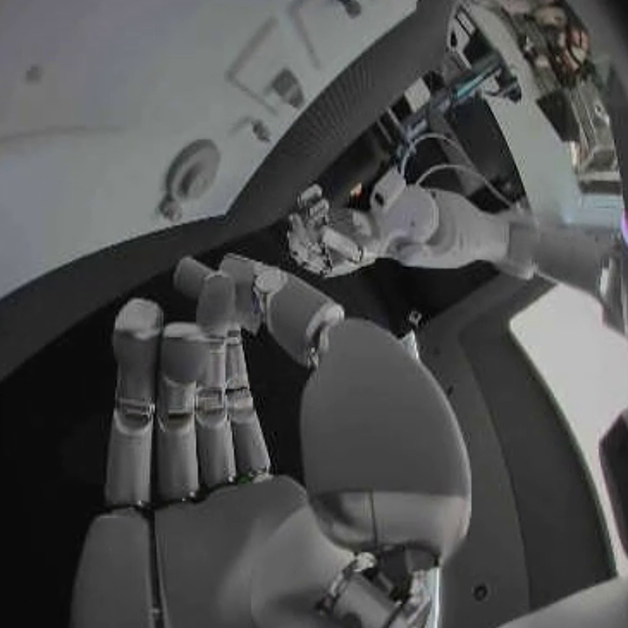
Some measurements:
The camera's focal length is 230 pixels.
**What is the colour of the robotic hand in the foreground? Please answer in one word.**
Grey

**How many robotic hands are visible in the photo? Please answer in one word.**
Two

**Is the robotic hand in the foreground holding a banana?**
No, it is not.

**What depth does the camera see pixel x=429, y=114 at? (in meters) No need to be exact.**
0.85 m.

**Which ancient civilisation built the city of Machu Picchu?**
Machu Picchu was built by the Inca civilisation.

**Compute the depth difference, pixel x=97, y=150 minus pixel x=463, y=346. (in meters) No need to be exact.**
-2.10 m.

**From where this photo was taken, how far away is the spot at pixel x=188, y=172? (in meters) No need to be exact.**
0.18 m.

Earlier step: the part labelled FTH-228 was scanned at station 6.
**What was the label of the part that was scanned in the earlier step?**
The scanned part was labelled FTH-228.

